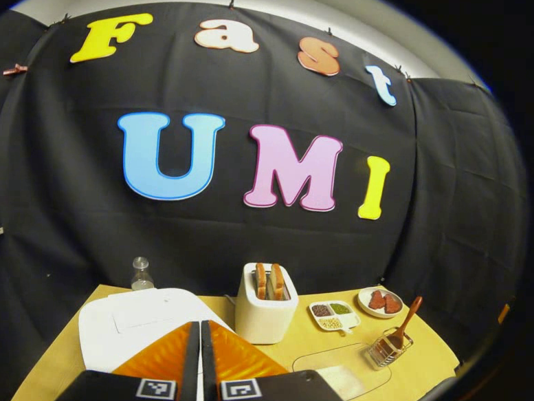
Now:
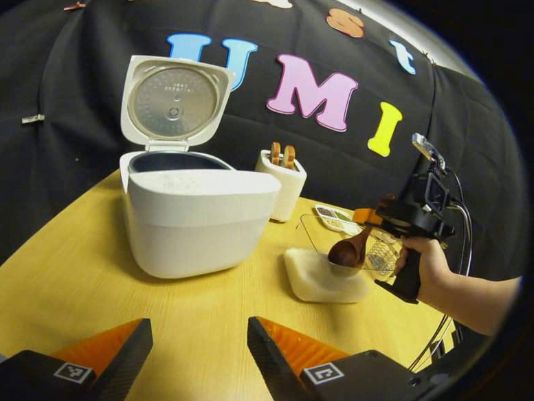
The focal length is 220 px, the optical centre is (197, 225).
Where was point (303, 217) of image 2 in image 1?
[298, 322]
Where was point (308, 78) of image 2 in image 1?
[287, 153]
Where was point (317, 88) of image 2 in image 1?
[299, 164]
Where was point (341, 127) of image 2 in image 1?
[329, 205]
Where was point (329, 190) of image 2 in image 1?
[322, 277]
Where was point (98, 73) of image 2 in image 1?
[49, 177]
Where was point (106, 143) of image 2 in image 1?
[73, 260]
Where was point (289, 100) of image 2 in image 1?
[269, 188]
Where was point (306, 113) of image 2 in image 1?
[289, 201]
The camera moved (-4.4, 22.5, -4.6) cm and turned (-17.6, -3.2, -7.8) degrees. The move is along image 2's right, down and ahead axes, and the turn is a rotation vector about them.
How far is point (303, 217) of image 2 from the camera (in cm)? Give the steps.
Match in image 1: (298, 322)
Lens distortion: too large to triangulate
Estimated depth ≈ 63.4 cm
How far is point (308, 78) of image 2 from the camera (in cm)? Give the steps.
Match in image 1: (287, 153)
Lens distortion: too large to triangulate
Estimated depth ≈ 55.7 cm
